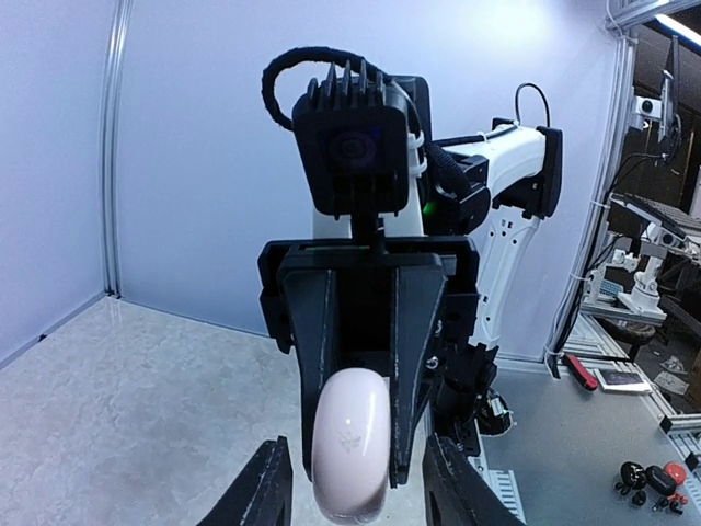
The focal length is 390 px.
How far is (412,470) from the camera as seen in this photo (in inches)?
18.30

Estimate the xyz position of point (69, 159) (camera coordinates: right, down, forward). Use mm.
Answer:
(-566, -209, 614)

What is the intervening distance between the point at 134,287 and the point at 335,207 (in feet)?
2.821

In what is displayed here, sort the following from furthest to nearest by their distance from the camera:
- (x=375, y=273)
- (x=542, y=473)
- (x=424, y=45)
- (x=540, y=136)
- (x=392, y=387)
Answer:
(x=424, y=45) → (x=542, y=473) → (x=540, y=136) → (x=375, y=273) → (x=392, y=387)

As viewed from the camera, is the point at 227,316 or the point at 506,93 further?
the point at 227,316

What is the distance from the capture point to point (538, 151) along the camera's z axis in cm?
39.1

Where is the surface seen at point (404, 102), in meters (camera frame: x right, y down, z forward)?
(0.016, -0.049, 0.111)

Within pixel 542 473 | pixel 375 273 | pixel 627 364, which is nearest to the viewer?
pixel 375 273

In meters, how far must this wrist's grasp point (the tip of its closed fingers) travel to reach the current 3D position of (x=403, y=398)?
0.030

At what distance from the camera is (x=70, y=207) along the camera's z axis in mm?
647

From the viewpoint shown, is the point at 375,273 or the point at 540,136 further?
the point at 540,136

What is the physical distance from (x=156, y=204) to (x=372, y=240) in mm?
730

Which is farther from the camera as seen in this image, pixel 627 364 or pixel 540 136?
pixel 627 364

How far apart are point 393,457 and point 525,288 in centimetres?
70.3

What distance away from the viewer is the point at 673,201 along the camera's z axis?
3.505 metres

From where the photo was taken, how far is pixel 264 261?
17.7 cm

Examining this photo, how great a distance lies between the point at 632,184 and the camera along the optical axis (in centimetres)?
60.2

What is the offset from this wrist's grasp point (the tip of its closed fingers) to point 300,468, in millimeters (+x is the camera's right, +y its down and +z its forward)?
(-67, 211, 352)

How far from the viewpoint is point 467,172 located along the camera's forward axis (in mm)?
267

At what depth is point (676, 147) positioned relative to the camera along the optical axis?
450 millimetres

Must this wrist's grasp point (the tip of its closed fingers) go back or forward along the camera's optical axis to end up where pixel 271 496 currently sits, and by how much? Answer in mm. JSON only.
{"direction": "back", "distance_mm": 20}

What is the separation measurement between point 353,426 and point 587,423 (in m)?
0.686

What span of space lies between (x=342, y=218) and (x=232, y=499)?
0.432 feet

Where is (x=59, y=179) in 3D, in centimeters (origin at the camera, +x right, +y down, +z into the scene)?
(-57.4, -16.6, 59.8)

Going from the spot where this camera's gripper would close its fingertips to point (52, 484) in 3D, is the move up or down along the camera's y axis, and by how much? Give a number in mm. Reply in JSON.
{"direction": "down", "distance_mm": 215}

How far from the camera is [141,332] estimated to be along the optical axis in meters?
0.664

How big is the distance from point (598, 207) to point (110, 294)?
1.093 meters
